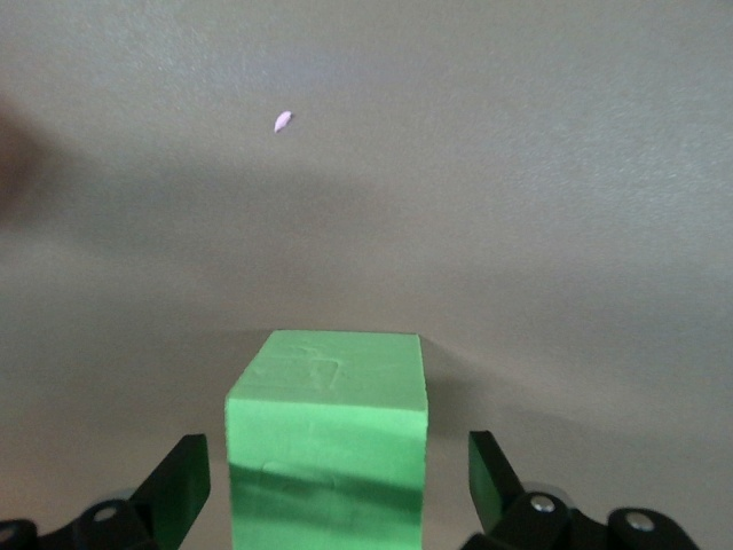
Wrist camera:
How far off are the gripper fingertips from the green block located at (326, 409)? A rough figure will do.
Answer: approx. 0.05 meters
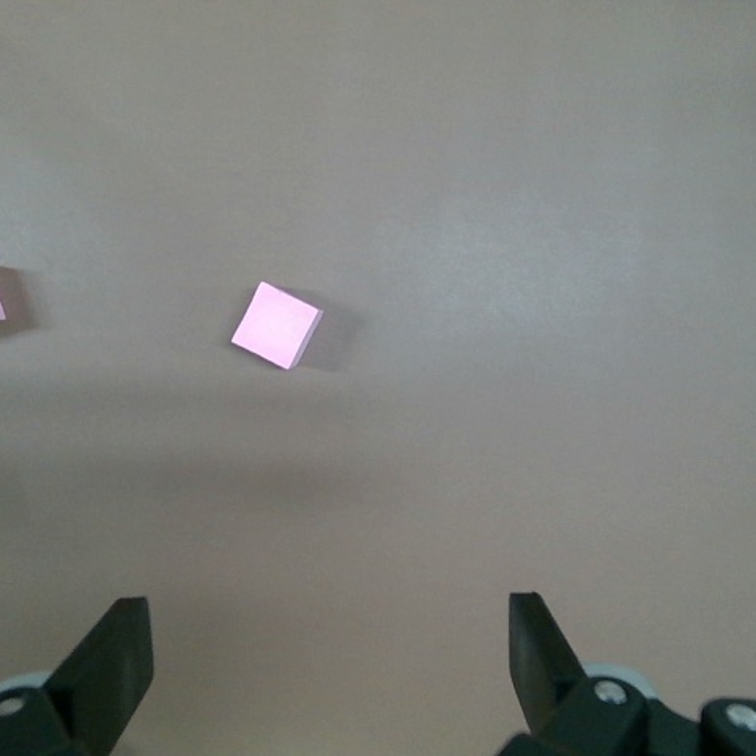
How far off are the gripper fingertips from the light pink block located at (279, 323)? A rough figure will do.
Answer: approx. 0.42 meters
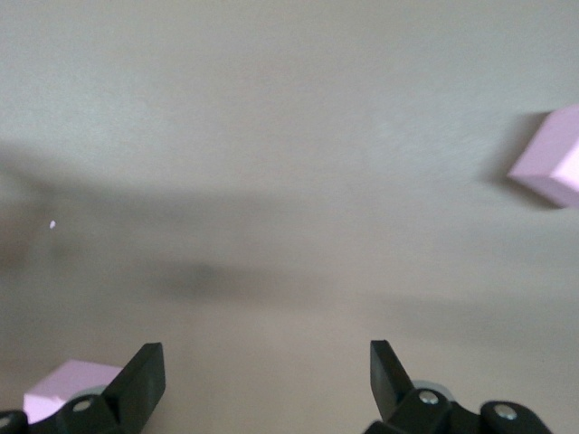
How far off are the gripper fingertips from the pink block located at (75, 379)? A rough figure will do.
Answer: approx. 0.27 meters
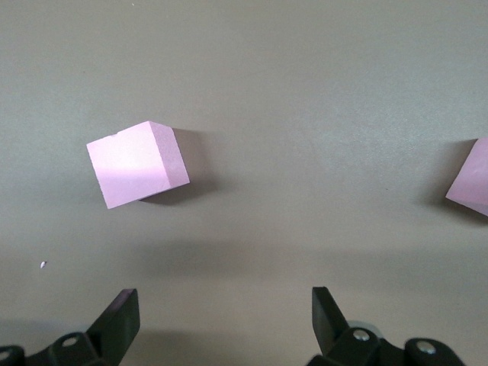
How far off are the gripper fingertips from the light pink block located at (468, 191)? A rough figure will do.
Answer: approx. 0.23 meters
